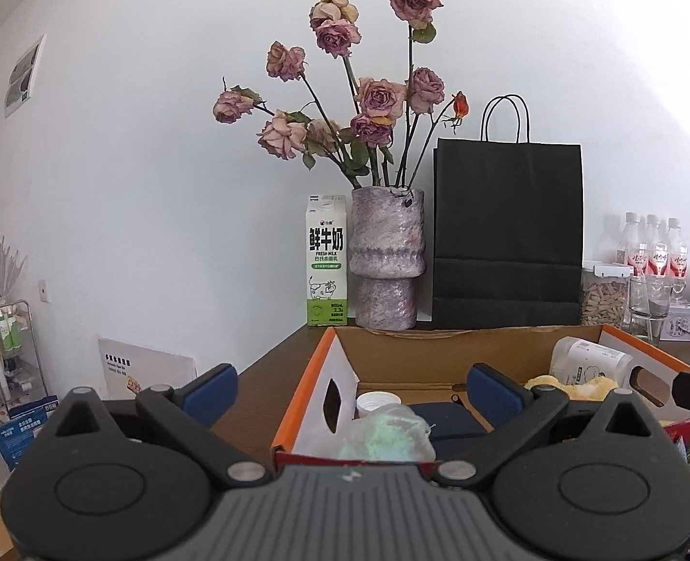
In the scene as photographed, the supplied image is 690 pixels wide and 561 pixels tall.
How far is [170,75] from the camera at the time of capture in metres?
0.764

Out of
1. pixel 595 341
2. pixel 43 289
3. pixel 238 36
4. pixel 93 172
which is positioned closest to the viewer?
pixel 595 341

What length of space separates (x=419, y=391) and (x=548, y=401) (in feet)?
0.997

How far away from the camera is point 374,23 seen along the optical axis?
0.624 m

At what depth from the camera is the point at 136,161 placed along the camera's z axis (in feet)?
2.714

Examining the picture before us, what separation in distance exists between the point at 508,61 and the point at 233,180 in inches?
25.31

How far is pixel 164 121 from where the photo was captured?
0.787m

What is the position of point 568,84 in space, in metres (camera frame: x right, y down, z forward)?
(0.449, -0.396, 0.545)

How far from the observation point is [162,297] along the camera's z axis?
86.1cm

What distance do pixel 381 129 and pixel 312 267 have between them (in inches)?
10.45

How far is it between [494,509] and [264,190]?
75.9cm

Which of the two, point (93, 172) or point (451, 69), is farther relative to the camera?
point (93, 172)

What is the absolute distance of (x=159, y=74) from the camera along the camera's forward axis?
77.3cm

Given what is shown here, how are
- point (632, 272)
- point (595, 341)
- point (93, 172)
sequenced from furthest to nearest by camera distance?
point (93, 172), point (632, 272), point (595, 341)

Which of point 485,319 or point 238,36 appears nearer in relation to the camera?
point 485,319

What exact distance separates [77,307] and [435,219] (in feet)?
3.777

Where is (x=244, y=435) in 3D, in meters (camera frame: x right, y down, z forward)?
(-0.089, 0.137, 0.289)

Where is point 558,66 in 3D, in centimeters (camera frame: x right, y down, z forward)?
(43.2, -43.7, 54.3)

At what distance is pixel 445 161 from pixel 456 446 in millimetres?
459

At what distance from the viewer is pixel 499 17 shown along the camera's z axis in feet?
1.815

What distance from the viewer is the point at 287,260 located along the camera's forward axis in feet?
2.471

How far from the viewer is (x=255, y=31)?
0.691 metres

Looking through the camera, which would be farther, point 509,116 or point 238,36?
point 238,36
